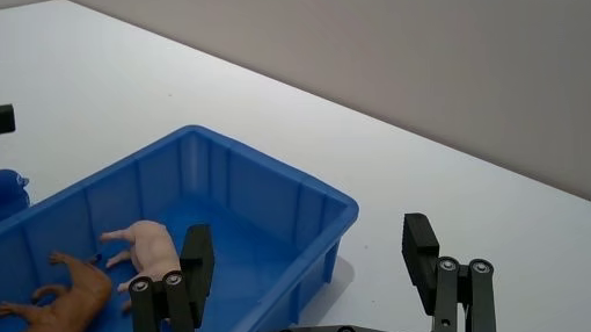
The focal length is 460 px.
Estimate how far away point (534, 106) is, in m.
0.493
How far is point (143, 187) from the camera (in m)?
0.382
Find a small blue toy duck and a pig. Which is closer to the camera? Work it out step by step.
Small blue toy duck: at (4, 196), depth ~ 37.4 cm
Pig: at (153, 254), depth ~ 33.2 cm
Comparison: 33.2 < 37.4
Answer: pig
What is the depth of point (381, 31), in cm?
56.5
